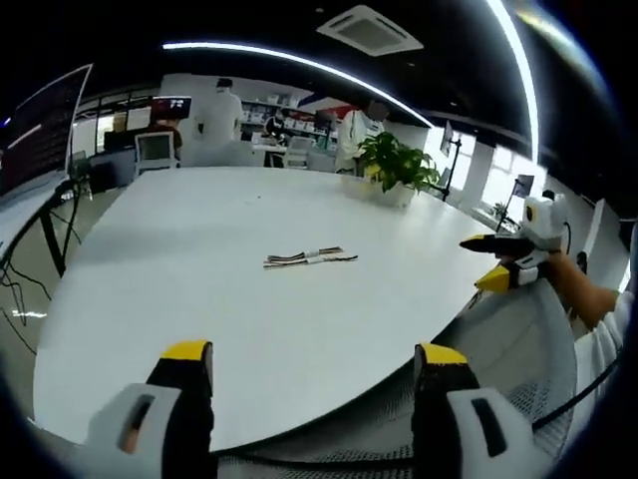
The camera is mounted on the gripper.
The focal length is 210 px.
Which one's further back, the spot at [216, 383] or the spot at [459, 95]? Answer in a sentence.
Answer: Comparing the spot at [459, 95] and the spot at [216, 383], the more distant object is the spot at [459, 95].
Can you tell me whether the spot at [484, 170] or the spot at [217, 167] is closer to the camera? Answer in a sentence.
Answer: In the depth comparison of the spot at [484, 170] and the spot at [217, 167], the closer one is the spot at [217, 167].
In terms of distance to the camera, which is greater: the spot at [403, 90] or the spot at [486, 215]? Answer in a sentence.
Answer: Between the spot at [403, 90] and the spot at [486, 215], the object deeper in the scene is the spot at [403, 90].
